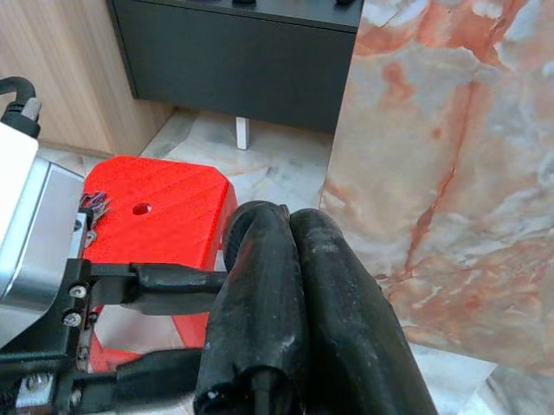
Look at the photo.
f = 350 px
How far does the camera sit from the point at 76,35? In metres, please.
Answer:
0.909 m
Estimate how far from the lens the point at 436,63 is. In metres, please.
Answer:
0.295 m
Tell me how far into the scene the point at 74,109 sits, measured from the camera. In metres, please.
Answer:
1.128 m
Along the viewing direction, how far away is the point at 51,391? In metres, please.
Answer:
0.109 m
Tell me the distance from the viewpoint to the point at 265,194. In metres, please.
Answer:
1.145 m
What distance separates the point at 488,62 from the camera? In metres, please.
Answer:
0.283 m
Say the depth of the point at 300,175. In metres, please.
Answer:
1.201 m
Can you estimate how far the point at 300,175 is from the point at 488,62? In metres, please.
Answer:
0.923 m
